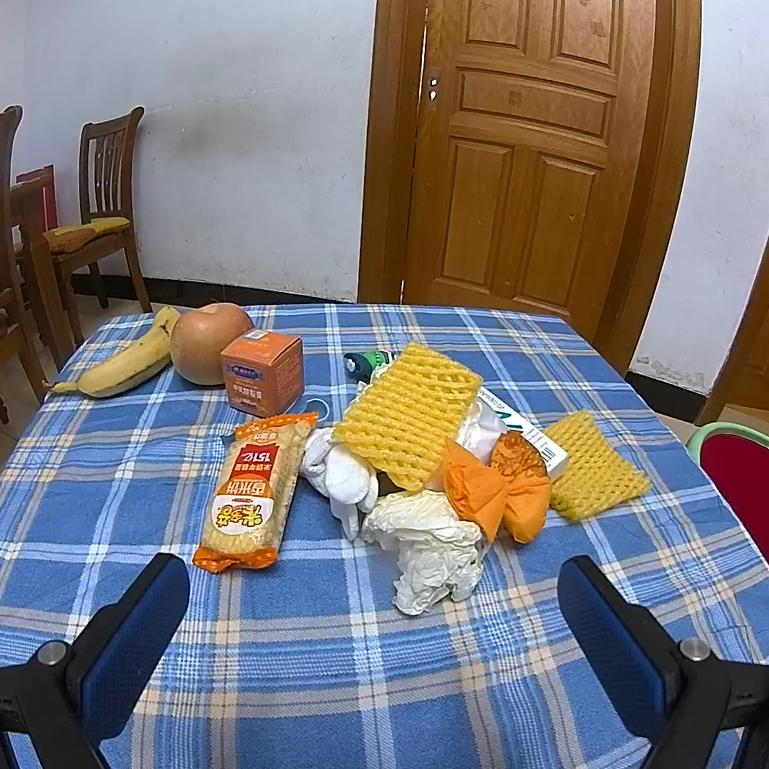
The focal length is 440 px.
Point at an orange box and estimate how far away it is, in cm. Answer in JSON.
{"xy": [260, 363], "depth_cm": 28.4}
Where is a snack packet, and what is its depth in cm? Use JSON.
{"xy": [248, 508], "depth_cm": 21.3}
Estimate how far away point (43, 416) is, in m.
0.29
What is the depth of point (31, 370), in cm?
87.3
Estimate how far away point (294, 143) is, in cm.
121.8
